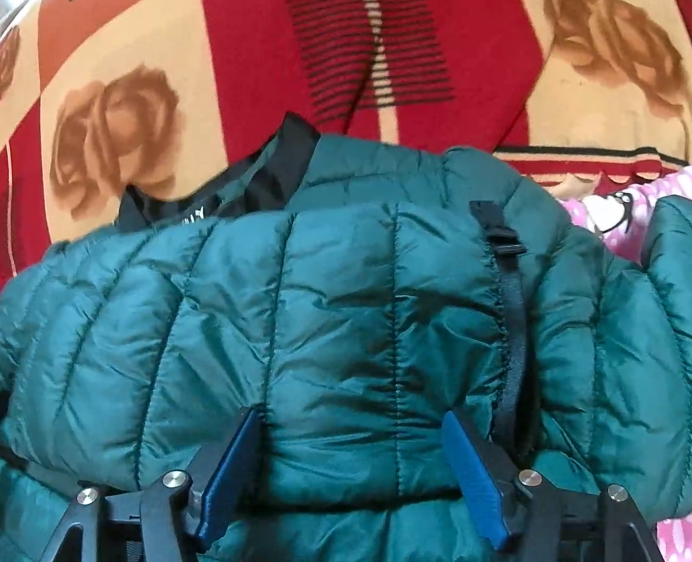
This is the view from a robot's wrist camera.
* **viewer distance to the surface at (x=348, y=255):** 135 millimeters
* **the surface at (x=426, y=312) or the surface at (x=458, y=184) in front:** the surface at (x=426, y=312)
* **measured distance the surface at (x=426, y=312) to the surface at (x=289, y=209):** 112 millimeters
